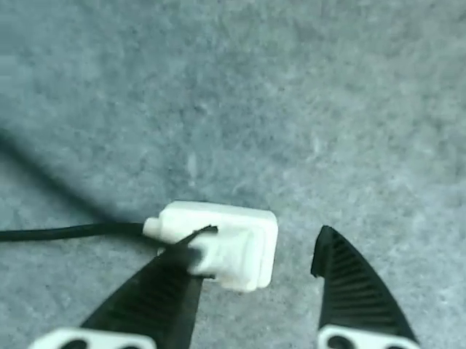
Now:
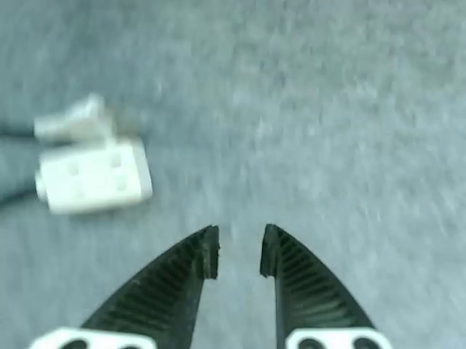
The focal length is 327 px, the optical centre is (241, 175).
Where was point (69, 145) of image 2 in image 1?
[181, 194]
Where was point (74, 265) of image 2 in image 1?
hidden
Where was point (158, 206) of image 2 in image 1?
hidden
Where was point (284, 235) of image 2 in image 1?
on the gripper
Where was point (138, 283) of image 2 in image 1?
on the gripper
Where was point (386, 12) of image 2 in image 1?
out of view
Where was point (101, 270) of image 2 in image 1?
hidden
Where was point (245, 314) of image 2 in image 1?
out of view
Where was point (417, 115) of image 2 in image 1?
out of view
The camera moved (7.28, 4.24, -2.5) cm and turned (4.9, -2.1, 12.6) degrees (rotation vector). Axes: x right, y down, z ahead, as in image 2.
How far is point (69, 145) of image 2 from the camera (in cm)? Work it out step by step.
Match in image 1: (181, 194)
Lens distortion: small
With the camera's turn undone = (181, 194) rotated by (-4.9, 2.1, -12.6) degrees = (201, 233)
Shift in x = 201 - 69 = 132 px
Pixels from centre = 201 - 241 = -40 px
Depth = (focal length * move right - pixels from centre * move ahead) / shift = (327 * 7.28 - (-40) * (-2.5)) / 132 = (2380.56 - 100) / 132 = 2280.56 / 132 = 17.3 cm
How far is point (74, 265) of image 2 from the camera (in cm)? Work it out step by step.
Match in image 1: hidden, so can't triangulate
Depth ~ 18.4 cm
